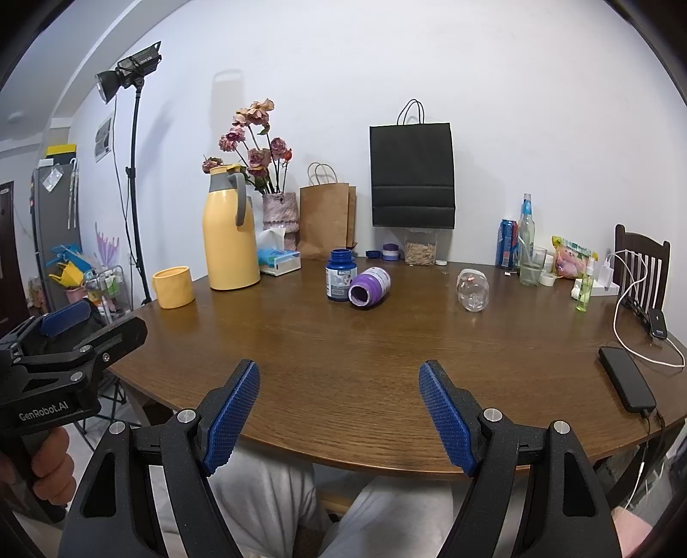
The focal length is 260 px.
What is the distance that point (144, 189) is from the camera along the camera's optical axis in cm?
116.8

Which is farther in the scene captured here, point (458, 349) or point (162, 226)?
point (162, 226)

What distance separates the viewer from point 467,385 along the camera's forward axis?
27.4 centimetres

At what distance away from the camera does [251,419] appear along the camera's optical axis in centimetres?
23.8

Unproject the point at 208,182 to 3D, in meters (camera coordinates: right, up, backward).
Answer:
(-0.599, 0.501, -1.032)

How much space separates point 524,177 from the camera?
0.682 m

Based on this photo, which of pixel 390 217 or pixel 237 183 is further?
pixel 390 217

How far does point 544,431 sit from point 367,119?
3.171ft

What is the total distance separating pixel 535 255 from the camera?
618mm

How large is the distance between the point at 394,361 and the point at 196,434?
29.6cm

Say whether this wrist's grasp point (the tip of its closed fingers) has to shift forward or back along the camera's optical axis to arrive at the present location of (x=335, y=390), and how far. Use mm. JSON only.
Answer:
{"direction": "forward", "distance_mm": 155}

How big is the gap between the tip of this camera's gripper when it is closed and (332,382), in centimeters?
18.3

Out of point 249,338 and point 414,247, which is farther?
point 414,247

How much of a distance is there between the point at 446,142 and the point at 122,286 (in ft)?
6.919

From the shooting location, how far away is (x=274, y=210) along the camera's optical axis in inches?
33.97

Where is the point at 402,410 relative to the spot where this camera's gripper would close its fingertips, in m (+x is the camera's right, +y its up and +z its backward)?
(0.064, -0.087, -0.119)

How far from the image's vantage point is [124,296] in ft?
4.920

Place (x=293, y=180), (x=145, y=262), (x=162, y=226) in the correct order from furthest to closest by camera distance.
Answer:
(x=145, y=262) → (x=162, y=226) → (x=293, y=180)

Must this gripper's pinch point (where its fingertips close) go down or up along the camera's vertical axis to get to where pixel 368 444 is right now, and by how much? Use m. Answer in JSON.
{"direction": "down", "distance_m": 0.101}

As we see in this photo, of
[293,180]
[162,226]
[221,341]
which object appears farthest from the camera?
[162,226]

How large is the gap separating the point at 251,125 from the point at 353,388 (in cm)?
102.7

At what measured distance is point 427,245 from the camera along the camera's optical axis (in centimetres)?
78.5

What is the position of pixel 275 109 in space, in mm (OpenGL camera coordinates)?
(-255, 723, -844)

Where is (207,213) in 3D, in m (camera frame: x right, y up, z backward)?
(-0.319, 0.190, -0.562)

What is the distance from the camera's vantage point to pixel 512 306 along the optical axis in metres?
0.482

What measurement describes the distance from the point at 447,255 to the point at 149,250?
160.0 centimetres

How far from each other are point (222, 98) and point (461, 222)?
1.149 metres
